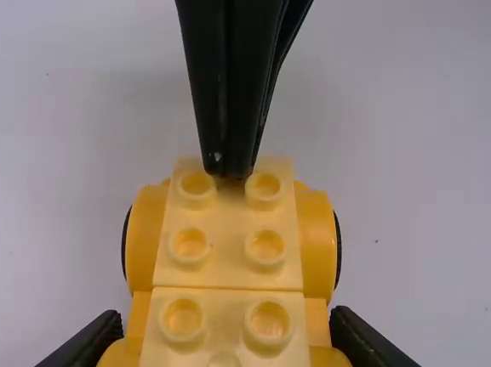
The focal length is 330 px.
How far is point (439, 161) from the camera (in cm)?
14.3
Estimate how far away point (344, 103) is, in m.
0.166
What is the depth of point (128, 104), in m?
0.165
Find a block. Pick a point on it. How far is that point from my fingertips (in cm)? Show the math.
Where the fingertips would meet: at (227, 327), depth: about 9.5 cm
Block: at (221, 347), depth: about 6.1 cm
Ahead = object depth - fingertip depth = 6.1 - 9.5 = -3.4 cm
Right of the fingertips: about -0.1 cm
Down from the fingertips: about -0.8 cm
Straight-line distance = sqrt(ahead^2 + right^2 + down^2) = sqrt((-3.4)^2 + (-0.1)^2 + (-0.8)^2) = 3.5 cm
